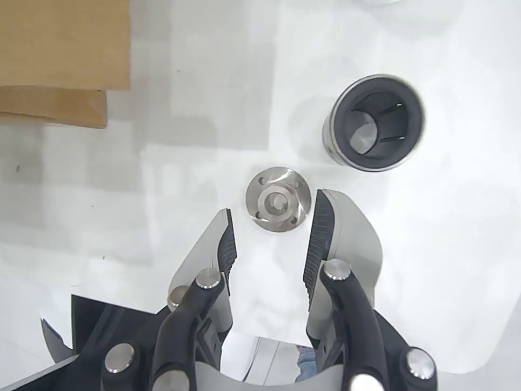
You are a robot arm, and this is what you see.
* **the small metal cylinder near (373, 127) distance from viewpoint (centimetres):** 20.7
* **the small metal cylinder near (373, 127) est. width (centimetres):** 5.0
